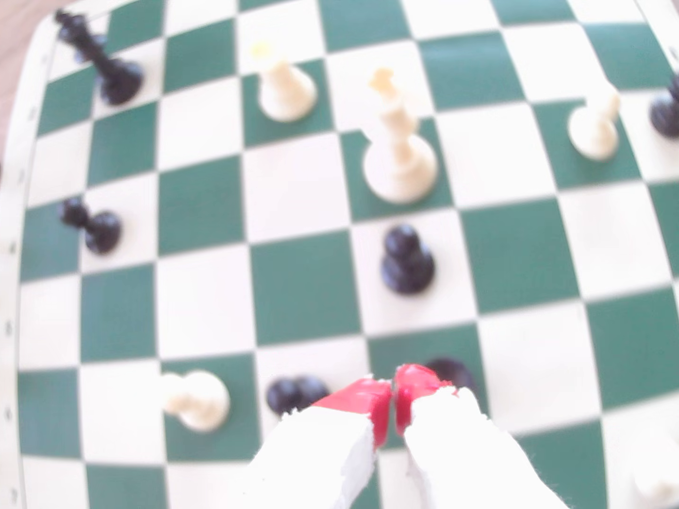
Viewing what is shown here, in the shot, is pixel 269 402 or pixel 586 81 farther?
pixel 586 81

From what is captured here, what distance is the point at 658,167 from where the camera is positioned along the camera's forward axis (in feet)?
0.603

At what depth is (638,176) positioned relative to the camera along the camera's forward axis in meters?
0.184

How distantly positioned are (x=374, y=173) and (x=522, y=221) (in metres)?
0.052

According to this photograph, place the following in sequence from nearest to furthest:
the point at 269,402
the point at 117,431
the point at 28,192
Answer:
the point at 269,402 < the point at 117,431 < the point at 28,192

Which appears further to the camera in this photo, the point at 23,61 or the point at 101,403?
the point at 23,61

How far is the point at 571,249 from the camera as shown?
0.596ft

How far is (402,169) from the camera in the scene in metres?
0.185

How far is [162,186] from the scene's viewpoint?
0.213 meters

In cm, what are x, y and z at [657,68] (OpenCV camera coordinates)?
(13.2, -7.9, 19.6)

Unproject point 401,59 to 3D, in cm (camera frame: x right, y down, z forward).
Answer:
(2.4, -7.5, 21.2)

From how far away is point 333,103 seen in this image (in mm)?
211

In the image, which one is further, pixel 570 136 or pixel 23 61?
pixel 23 61

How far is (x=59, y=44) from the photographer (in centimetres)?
25.0

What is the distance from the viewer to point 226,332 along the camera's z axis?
0.193 meters

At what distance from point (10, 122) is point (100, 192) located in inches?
3.38

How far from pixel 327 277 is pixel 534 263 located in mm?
69

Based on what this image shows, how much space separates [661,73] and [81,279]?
0.249m

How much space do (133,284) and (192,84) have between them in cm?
8.6

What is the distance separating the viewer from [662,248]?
17.6 cm

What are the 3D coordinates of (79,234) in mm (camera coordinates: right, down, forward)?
(-104, -8, 213)

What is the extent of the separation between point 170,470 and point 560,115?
0.618 feet

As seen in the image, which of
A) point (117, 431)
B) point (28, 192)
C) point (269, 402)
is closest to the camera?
point (269, 402)
